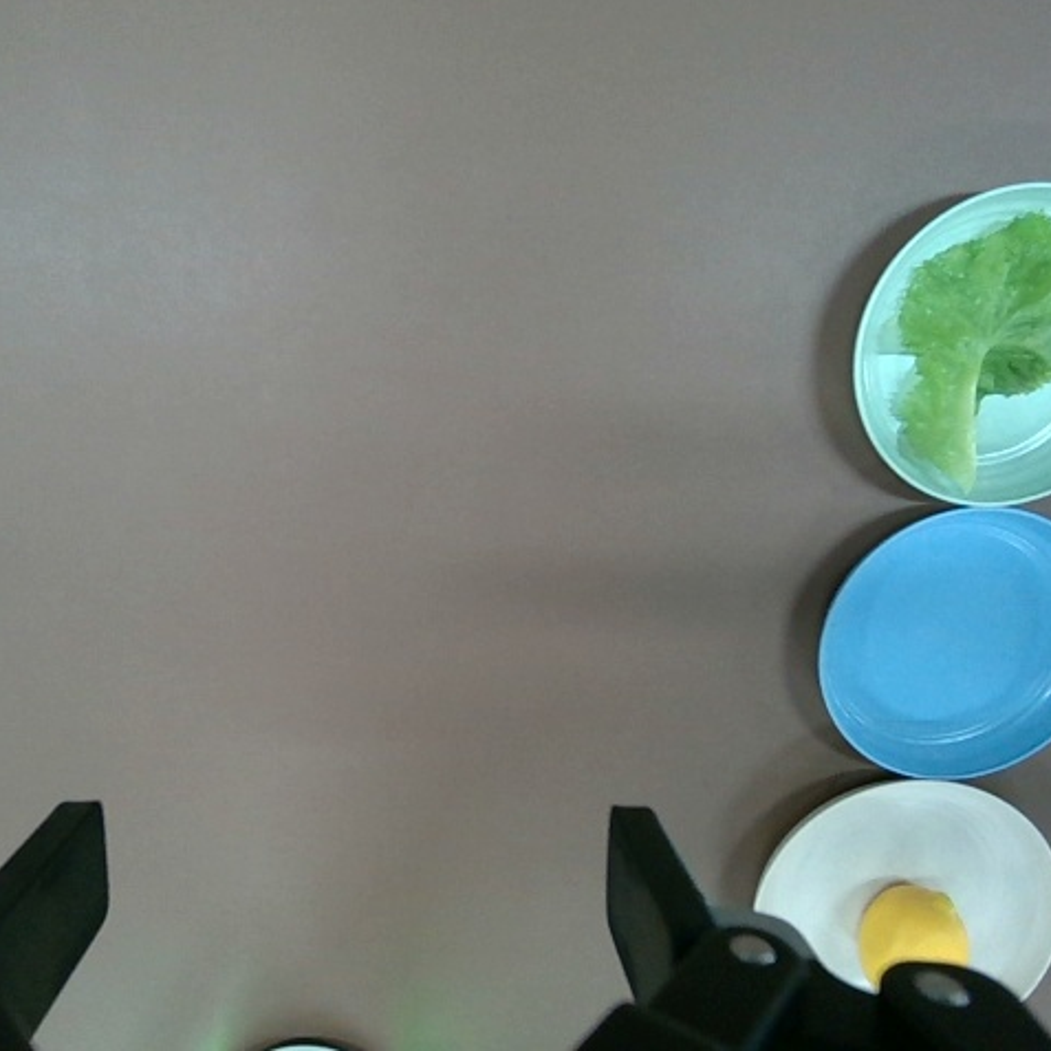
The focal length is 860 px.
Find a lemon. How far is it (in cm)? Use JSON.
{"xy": [911, 930], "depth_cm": 59.7}
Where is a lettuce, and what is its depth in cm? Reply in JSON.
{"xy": [997, 324], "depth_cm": 52.7}
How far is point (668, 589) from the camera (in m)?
0.592
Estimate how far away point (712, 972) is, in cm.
10.2
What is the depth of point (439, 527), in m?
0.581
